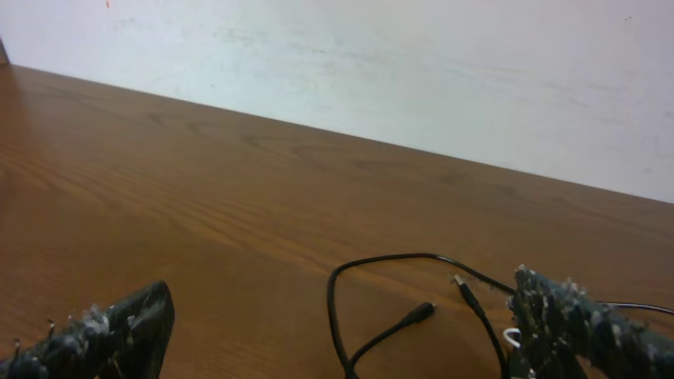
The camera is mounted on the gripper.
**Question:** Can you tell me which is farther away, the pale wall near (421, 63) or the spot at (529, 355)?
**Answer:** the pale wall near (421, 63)

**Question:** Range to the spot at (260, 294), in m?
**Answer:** 0.307 meters

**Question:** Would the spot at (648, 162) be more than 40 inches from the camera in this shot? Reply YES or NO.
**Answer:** NO

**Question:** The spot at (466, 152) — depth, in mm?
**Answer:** 587 millimeters

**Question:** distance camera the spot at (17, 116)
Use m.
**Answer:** 0.579 meters

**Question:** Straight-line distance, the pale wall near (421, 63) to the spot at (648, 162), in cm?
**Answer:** 37.3 centimeters

